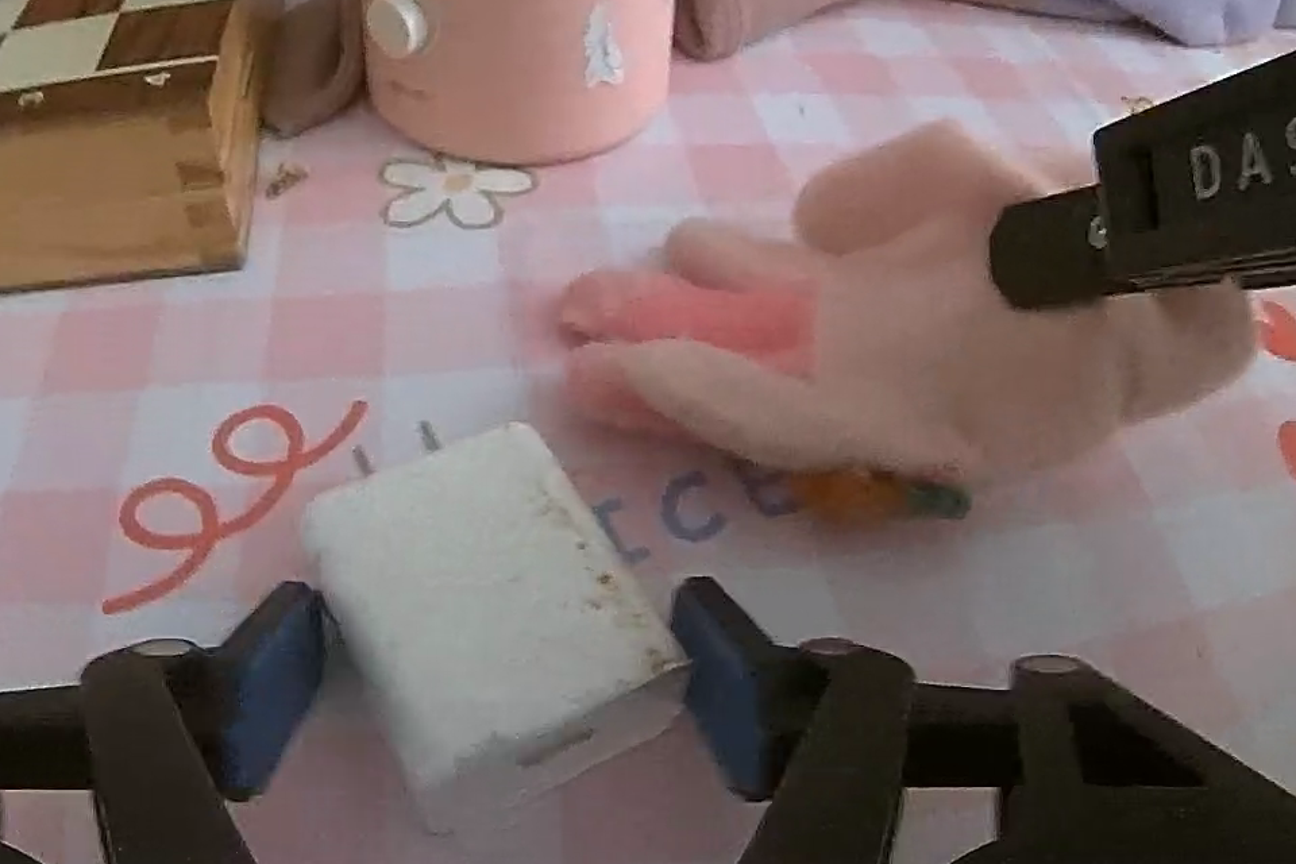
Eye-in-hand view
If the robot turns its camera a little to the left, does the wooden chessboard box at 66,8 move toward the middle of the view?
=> yes
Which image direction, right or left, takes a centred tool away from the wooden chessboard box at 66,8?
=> right
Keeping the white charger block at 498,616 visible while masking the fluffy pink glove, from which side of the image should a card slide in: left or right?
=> right
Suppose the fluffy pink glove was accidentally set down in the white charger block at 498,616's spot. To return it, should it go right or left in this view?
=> right
